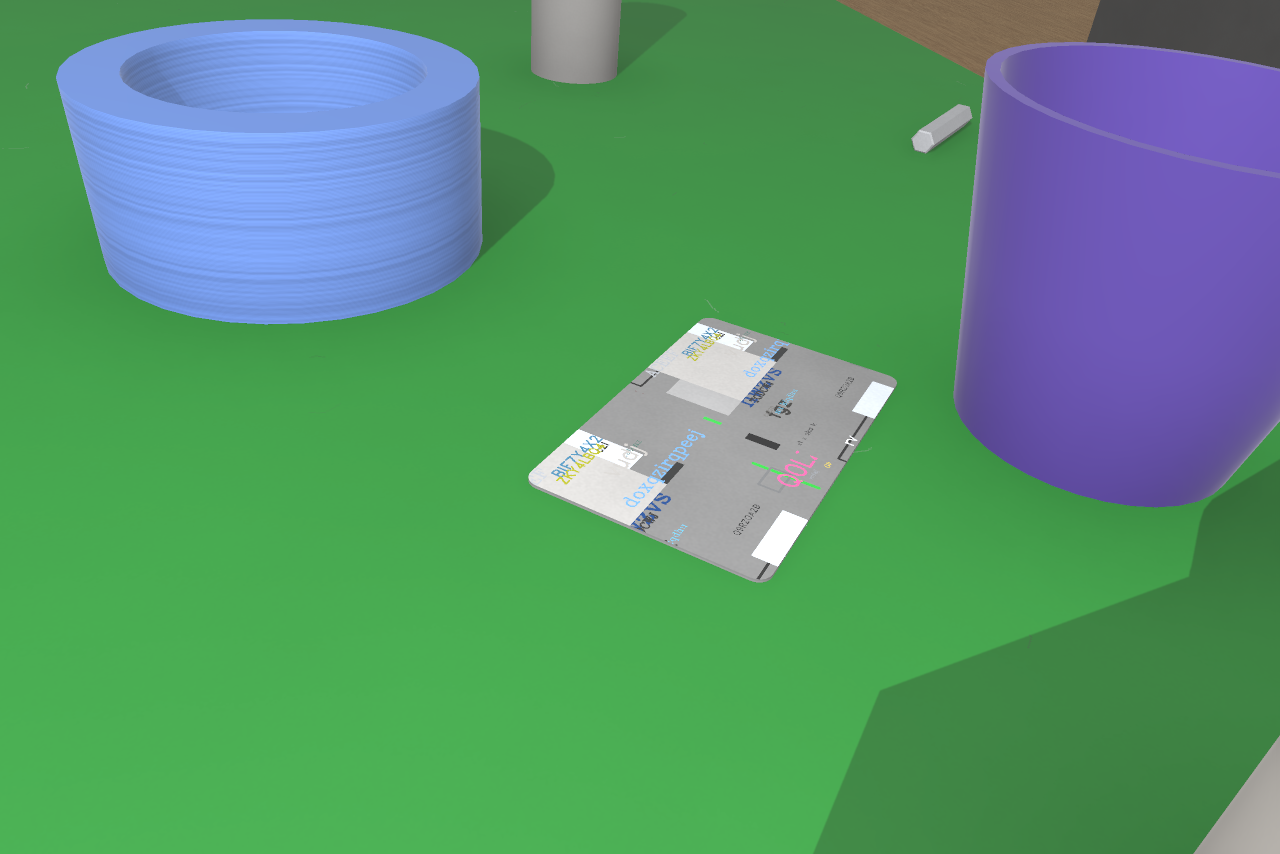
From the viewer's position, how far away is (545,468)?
199mm

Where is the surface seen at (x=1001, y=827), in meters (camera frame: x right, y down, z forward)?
(0.052, 0.058, 0.139)

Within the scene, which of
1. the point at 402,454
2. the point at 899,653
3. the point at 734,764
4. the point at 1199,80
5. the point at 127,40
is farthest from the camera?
the point at 127,40

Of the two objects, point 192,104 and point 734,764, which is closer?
point 734,764

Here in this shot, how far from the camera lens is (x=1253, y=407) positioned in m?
0.185

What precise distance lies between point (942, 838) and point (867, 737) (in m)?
0.018

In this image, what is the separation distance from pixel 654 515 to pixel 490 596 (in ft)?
0.123

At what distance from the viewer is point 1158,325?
17.5 cm

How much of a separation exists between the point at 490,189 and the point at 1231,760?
10.14 inches

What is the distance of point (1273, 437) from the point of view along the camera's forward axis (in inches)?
9.13

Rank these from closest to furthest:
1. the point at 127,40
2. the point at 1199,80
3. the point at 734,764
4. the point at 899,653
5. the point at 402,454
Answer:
the point at 734,764
the point at 899,653
the point at 402,454
the point at 1199,80
the point at 127,40

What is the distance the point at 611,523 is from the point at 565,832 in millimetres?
66

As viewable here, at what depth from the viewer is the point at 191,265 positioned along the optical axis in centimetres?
23.0

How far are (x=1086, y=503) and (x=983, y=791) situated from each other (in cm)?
8.4

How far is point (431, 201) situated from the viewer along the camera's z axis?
0.802ft

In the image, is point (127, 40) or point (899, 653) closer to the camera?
point (899, 653)

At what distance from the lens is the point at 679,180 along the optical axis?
13.41 inches

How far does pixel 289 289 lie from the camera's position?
0.234 m

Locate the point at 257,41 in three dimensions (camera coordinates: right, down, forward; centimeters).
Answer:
(-11.2, -11.3, 28.1)

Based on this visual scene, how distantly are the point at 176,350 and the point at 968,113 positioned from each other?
335 millimetres

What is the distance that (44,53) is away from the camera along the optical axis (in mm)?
404

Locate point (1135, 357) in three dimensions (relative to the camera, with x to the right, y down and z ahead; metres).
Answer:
(0.093, -0.013, 0.181)

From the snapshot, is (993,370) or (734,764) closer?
(734,764)
